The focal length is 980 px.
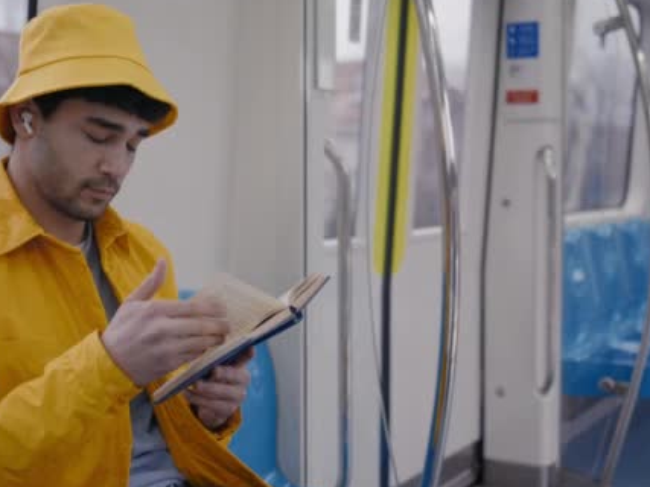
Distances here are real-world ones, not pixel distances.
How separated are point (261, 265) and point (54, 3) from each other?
35.7 inches

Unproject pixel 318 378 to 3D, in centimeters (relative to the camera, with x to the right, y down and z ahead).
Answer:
(-2, 44, 316)

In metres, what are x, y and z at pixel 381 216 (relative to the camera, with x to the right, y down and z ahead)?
(0.16, -0.08, 2.81)

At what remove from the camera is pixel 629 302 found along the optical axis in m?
6.03

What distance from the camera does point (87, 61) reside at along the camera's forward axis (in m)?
1.64

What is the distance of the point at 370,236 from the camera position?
11.2 feet

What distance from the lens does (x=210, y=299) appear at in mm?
1491

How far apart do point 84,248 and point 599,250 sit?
4314mm

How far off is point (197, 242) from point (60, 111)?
1209 mm

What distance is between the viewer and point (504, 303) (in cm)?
441

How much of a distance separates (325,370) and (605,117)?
4.22 m

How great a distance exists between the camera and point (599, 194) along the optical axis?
6.87 m

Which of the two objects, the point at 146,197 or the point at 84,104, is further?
the point at 146,197

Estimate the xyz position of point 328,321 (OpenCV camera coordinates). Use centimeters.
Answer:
(1, 27, 333)

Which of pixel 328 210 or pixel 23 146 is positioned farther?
pixel 328 210

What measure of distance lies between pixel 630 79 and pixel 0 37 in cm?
585

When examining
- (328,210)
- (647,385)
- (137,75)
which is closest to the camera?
(137,75)

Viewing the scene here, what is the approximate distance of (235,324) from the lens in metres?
1.48

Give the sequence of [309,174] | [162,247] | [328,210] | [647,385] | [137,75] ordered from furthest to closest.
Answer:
1. [647,385]
2. [328,210]
3. [309,174]
4. [162,247]
5. [137,75]

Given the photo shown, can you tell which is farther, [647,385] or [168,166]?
[647,385]

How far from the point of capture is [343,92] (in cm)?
382

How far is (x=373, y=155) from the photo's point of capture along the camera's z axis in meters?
3.73

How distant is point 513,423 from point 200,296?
3.21 metres
